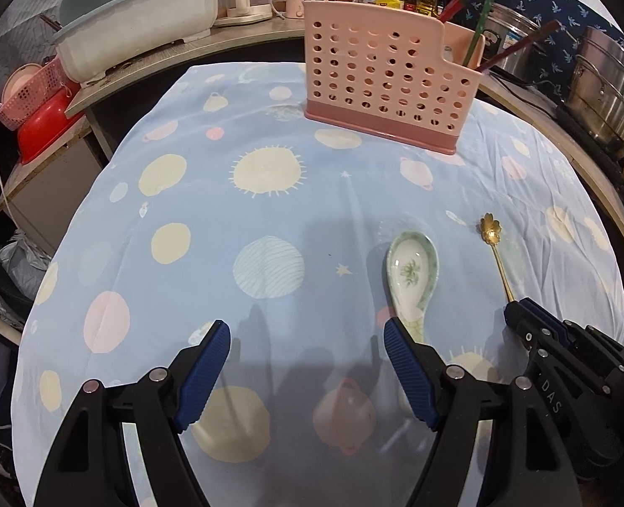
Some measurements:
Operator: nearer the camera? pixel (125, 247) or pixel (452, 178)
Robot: Pixel (125, 247)
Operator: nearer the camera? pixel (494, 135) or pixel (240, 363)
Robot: Pixel (240, 363)
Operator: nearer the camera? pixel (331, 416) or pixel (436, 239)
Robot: Pixel (331, 416)
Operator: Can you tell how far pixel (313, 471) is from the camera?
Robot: 10.0 centimeters
